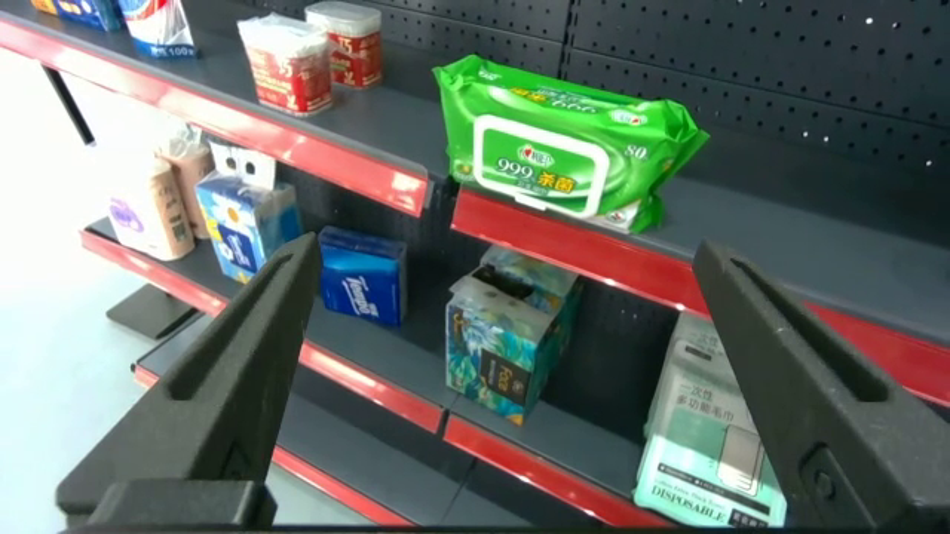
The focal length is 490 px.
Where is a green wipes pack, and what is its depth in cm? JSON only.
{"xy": [575, 147], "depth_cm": 37.1}
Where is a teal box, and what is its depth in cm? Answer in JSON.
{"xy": [253, 215], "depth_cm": 79.9}
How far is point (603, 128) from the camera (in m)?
0.357
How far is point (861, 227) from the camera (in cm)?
44.9
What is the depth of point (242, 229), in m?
0.839
